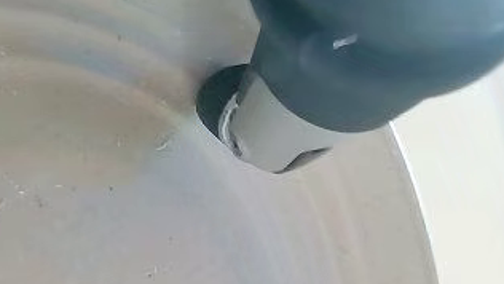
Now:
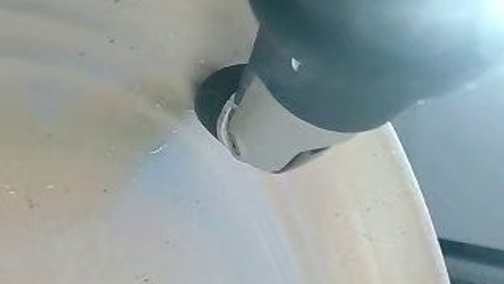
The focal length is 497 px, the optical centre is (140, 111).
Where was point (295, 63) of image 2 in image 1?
moved
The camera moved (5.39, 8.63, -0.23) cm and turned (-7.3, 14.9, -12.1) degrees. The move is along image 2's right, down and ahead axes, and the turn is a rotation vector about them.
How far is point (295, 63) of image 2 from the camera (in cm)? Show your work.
Match in image 1: it moved, so can't triangulate
Depth by eye ≈ 7.0 cm
